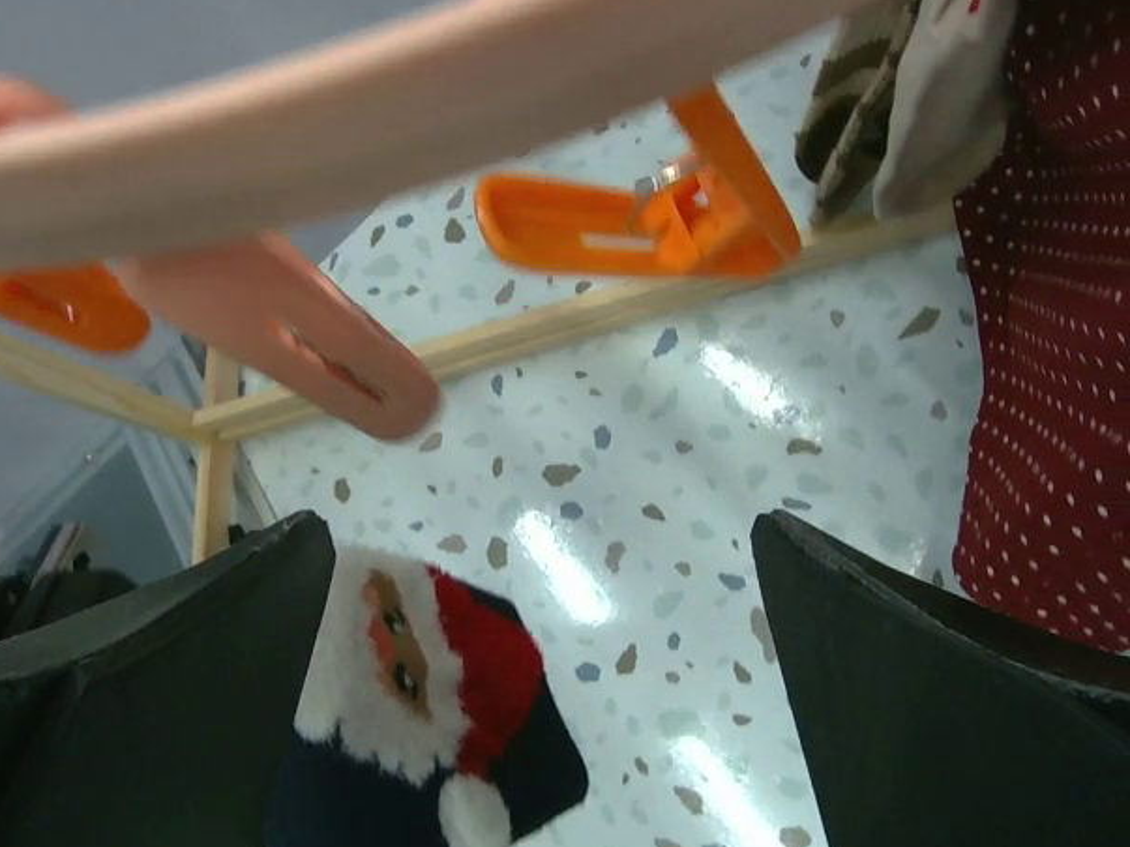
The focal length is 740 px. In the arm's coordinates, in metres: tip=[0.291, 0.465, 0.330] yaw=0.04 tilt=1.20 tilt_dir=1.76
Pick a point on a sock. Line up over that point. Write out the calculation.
Sock: at (431, 754)
Going straight down, the gripper lands at: (736, 614)
Gap right in the image ~ -0.036 m
Gap up in the image ~ -0.048 m
Image right, in the arm's axes = (cos(yaw), sin(yaw)) = (cos(0.04), sin(0.04)) = (0.999, 0.040)
Image up, in the arm's axes = (-sin(yaw), cos(yaw)) = (-0.040, 0.999)
Move = gap right * image right + gap up * image up = -0.036 * (0.999, 0.040) + (-0.048) * (-0.040, 0.999) = (-0.034, -0.049) m
Goal = tip + move = (0.291, 0.465) + (-0.034, -0.049) = (0.257, 0.416) m
Length of the move = sqrt((-0.034)**2 + (-0.049)**2) = 0.060 m
Lined up to begin with (within 0.02 m)? 0.060 >= 0.02, so no
